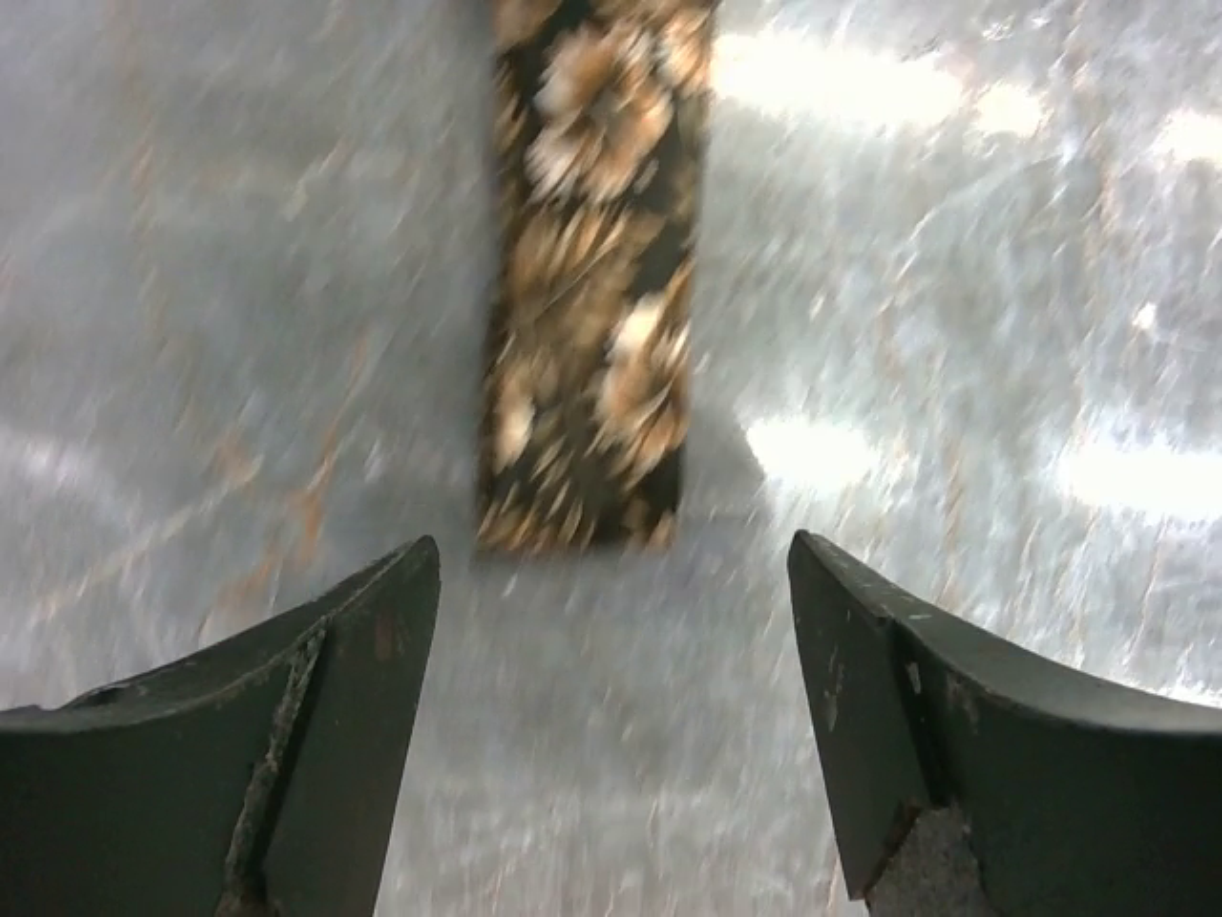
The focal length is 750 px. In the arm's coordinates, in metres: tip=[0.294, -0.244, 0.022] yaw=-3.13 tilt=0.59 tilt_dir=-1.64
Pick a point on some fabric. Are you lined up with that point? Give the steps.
Fabric: pixel (600, 77)
Spot straight below the gripper: (612, 547)
Error right in the image ≈ -0.001 m
Error up in the image ≈ 0.087 m
Image right, in the arm's axes = (cos(yaw), sin(yaw)) = (cos(-3.13), sin(-3.13)) = (-1.000, -0.012)
Image up, in the arm's axes = (-sin(yaw), cos(yaw)) = (0.012, -1.000)
Move = error right * image right + error up * image up = -0.001 * (-1.000, -0.012) + 0.087 * (0.012, -1.000) = (0.002, -0.087) m
New position = tip + move = (0.294, -0.244) + (0.002, -0.087) = (0.296, -0.331) m
Length of the move = sqrt(0.002^2 + (-0.087)^2) = 0.087 m
Lined up (within 0.02 m)? 0.087 >= 0.02, so no
